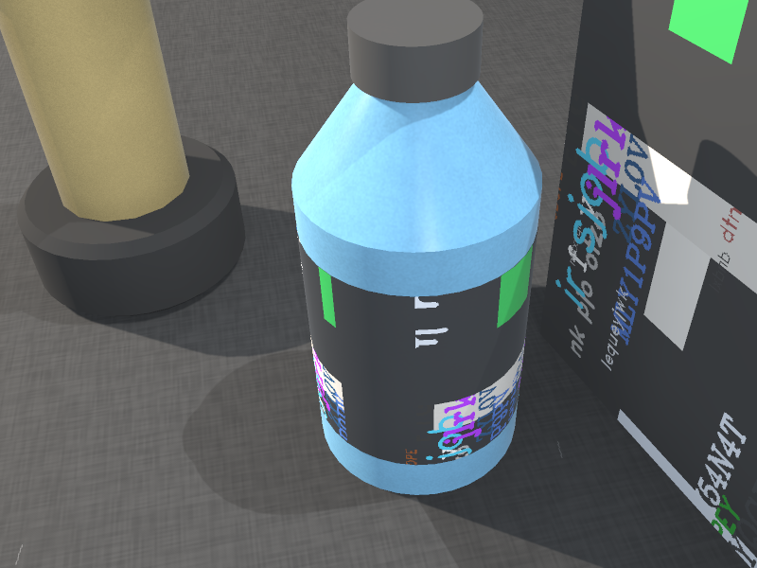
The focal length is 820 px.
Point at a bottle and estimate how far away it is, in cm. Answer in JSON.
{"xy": [417, 253], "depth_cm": 18.4}
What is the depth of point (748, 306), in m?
0.19
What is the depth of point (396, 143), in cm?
18.2
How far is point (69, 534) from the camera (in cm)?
24.0
